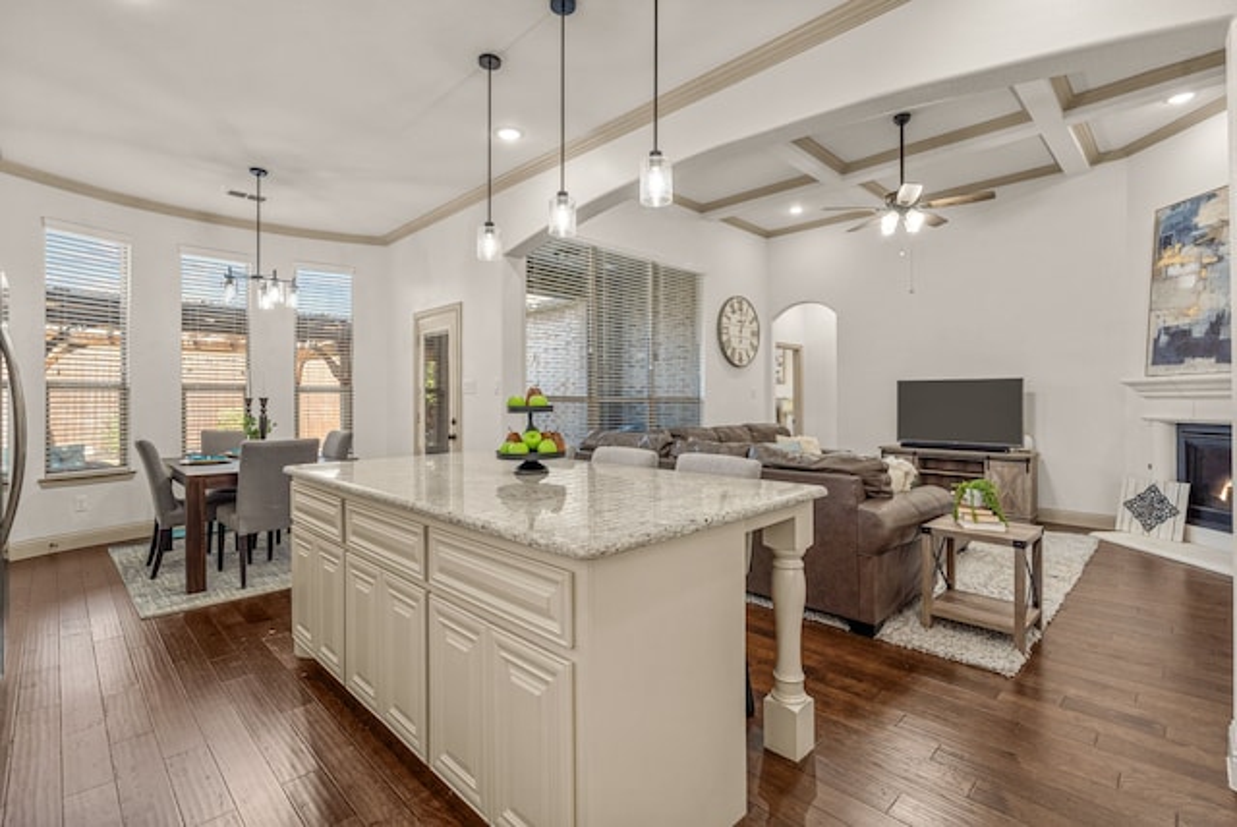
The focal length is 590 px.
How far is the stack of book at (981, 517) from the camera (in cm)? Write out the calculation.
Endpoints: (955, 519), (1005, 522)
Real size ≈ 25.5 cm
Size in the image = √((1005 - 955)² + (522 - 519)²) = 50 px
Distance from the camera = focal length × real size / size in the image = 590 × 25.5 / 50 = 300.9 cm
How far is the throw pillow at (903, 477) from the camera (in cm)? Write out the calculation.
Endpoints: (895, 455), (904, 492)
Real size ≈ 23.6 cm
Size in the image = √((904 - 895)² + (492 - 455)²) = 38 px
Distance from the camera = focal length × real size / size in the image = 590 × 23.6 / 38 = 366.4 cm
